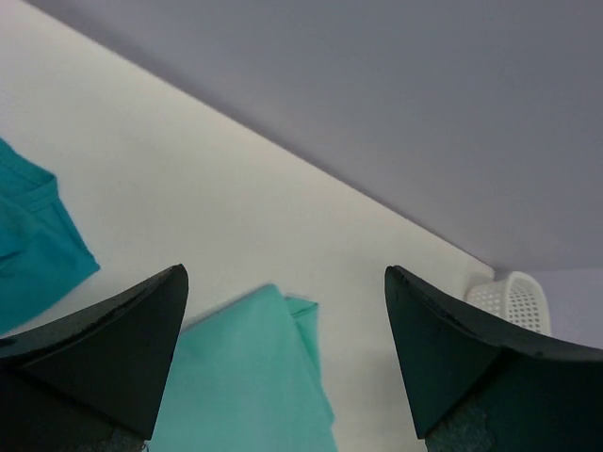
The spot at (448,345): more than 15 centimetres from the lens or not? Reply YES or NO. -> NO
How much deeper does the spot at (562,282) sit in the image than the spot at (493,237)? Roughly is fine. Don't use digits. -> thirteen centimetres
Which is nearest the camera out of the spot at (167,219) and the spot at (312,271)? -> the spot at (167,219)
